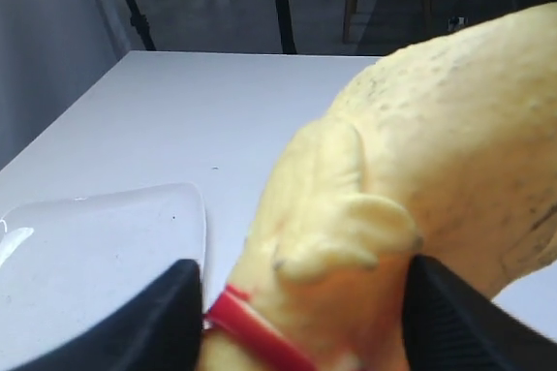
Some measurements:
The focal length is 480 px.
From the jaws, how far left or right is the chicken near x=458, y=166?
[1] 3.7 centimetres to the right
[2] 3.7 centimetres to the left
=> [1] 3.7 centimetres to the right
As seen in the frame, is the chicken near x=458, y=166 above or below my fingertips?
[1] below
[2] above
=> [2] above
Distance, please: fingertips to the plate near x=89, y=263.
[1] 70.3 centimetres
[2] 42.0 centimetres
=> [2] 42.0 centimetres
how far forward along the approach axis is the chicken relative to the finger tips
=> 1.1 centimetres
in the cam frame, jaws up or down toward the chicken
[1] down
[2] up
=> [2] up
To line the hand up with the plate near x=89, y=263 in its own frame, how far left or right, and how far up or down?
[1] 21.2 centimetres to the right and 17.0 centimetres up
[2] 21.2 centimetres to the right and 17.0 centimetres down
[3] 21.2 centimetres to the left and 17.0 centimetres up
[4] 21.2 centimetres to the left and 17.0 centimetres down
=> [4] 21.2 centimetres to the left and 17.0 centimetres down
